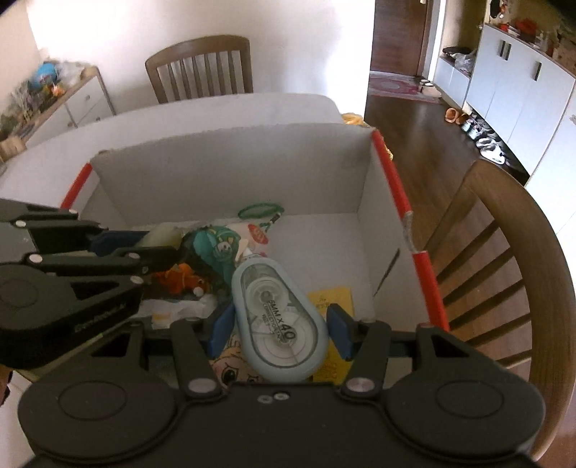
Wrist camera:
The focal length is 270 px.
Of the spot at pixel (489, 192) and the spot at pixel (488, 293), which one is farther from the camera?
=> spot at pixel (488, 293)
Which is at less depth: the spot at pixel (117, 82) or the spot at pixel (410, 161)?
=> spot at pixel (117, 82)
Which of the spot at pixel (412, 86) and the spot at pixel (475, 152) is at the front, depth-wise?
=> spot at pixel (475, 152)
